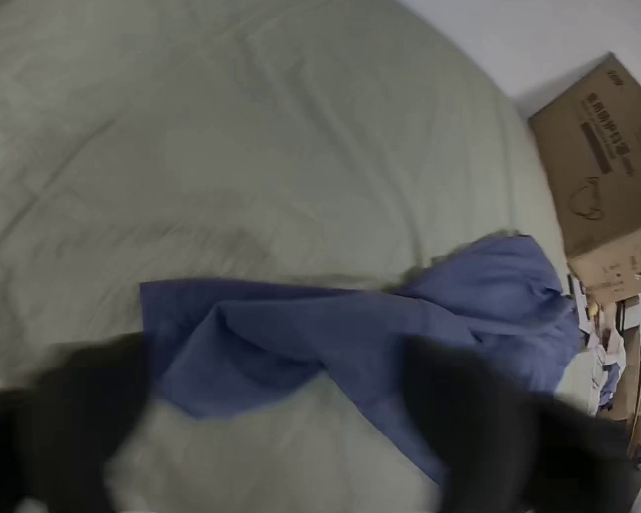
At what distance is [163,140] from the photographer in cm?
17.2

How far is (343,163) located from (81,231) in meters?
0.220

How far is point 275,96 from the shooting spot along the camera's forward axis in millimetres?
232

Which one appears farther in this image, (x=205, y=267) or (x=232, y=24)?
(x=232, y=24)

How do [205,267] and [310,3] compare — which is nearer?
[205,267]

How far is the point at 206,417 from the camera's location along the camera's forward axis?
0.484ft

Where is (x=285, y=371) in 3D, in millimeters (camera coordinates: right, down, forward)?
(-20, 73, 169)

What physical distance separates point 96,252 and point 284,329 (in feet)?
0.411

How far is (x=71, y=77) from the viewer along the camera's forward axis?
137 millimetres

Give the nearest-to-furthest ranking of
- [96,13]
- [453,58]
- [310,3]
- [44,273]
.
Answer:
[44,273]
[96,13]
[310,3]
[453,58]

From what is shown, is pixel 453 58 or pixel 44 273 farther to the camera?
pixel 453 58

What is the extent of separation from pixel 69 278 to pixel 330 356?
169 millimetres

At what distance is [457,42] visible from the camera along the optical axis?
2.173 ft

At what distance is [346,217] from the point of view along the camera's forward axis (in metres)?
0.234

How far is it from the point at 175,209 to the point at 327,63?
256 millimetres

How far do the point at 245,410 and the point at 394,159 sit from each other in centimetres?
26.9

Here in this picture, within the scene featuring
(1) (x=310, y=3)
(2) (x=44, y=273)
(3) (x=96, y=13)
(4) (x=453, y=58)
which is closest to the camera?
(2) (x=44, y=273)

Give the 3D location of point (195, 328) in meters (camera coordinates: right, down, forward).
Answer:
(-0.072, 0.045, 0.154)

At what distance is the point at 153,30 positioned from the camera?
183 mm

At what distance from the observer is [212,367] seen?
148 mm

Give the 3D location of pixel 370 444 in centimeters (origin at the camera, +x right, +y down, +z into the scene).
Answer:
(4.5, 15.2, 19.7)

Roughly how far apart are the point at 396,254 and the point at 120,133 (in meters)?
0.250

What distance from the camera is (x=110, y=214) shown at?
0.145m
